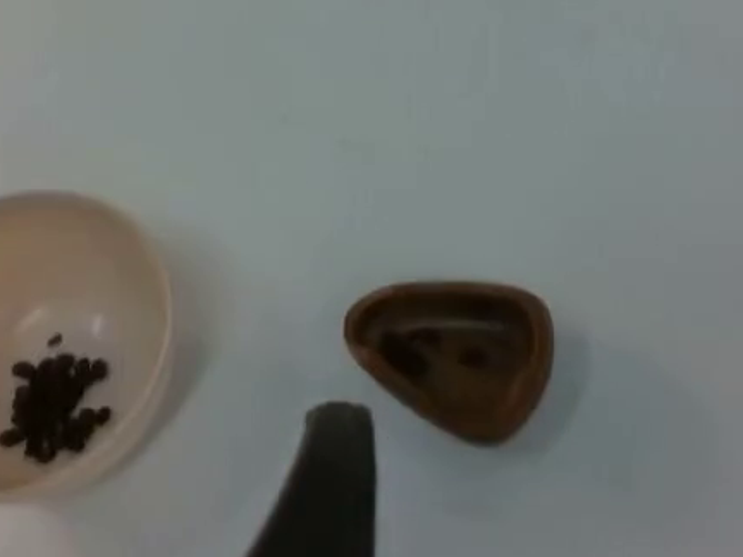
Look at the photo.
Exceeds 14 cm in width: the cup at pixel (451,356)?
no
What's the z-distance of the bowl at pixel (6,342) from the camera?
51.7 cm
